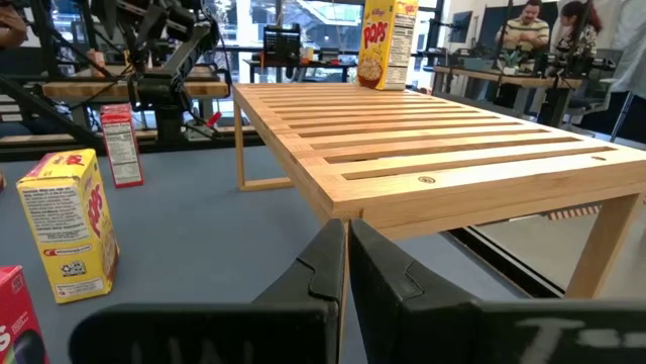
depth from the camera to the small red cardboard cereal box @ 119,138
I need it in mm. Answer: 509 mm.
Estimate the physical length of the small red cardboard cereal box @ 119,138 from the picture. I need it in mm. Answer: 134 mm.
